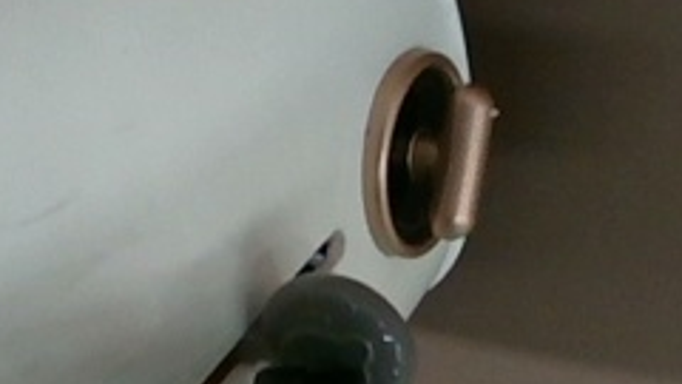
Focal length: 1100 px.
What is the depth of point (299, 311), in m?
0.154
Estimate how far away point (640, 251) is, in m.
0.250
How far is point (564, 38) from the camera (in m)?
0.235
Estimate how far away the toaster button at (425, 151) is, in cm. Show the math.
Physical span ≈ 3.8 cm
Edge pixels: (407, 254), (443, 55)
Span in pixels = √((443 - 407)² + (254 - 55)²) = 202 px
Depth = focal length × physical span / span in pixels = 1100 × 3.8 / 202 = 20.7 cm
